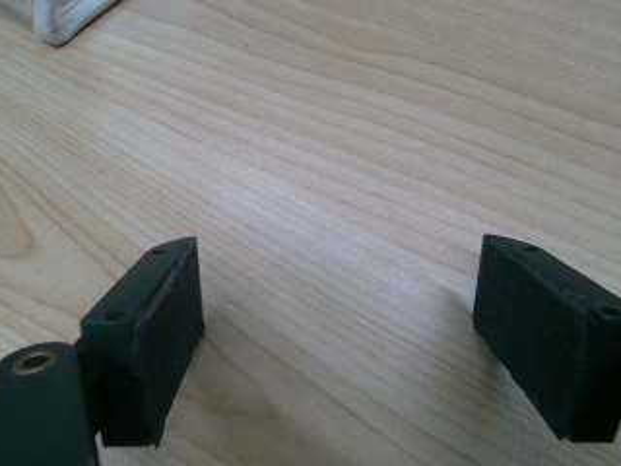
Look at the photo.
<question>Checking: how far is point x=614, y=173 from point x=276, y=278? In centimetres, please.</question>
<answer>11.0</answer>
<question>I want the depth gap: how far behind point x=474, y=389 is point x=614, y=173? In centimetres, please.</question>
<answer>3.3</answer>
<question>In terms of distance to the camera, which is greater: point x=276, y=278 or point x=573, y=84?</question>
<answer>point x=573, y=84</answer>
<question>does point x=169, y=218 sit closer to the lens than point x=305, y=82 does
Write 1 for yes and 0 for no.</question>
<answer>1</answer>
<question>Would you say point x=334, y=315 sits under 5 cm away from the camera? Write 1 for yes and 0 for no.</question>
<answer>0</answer>
